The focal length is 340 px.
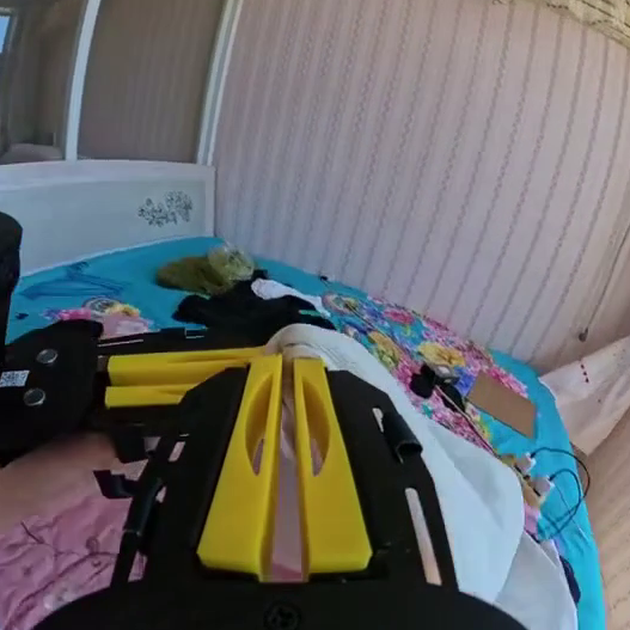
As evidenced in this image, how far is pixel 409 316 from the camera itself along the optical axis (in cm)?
157.5

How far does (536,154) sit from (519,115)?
0.641 feet

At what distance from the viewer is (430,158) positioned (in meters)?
1.454

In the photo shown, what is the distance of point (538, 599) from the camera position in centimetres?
29.9

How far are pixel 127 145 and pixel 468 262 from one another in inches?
80.80

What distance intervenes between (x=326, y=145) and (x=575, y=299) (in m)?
1.427

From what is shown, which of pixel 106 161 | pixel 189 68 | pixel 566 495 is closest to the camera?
pixel 566 495

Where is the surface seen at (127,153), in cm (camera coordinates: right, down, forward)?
(-112.9, -103.3, 176.0)

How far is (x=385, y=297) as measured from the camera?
68.04 inches

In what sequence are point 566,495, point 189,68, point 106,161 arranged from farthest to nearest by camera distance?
point 189,68, point 106,161, point 566,495

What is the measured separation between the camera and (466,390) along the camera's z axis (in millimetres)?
1107

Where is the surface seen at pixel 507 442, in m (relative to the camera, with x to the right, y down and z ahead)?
(0.611, 0.379, 0.908)

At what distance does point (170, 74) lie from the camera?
1561 mm

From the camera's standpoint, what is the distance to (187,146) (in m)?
1.692

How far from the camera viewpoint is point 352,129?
1.520 metres

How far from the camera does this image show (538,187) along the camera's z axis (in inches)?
51.96

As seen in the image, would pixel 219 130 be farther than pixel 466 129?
Yes

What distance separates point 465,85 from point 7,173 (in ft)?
6.278

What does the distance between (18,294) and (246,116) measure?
1.425m

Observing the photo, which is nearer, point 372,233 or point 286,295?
point 286,295

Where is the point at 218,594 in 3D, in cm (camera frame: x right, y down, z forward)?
(-1.5, 4.5, 4.1)

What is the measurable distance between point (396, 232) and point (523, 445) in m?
1.100
